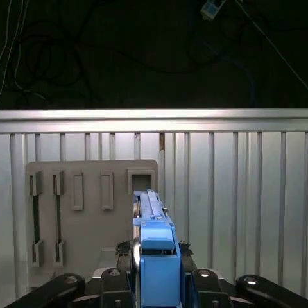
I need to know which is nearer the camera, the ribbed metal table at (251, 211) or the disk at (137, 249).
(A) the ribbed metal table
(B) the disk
B
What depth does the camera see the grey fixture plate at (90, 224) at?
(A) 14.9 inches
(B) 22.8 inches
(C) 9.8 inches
A
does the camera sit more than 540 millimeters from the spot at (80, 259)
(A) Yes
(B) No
B
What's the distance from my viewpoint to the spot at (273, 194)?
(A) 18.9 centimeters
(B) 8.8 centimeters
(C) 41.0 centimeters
C
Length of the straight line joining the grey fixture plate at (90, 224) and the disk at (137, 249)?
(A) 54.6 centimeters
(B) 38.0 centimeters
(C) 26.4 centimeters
C
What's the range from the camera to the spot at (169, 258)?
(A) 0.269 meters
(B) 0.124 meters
B
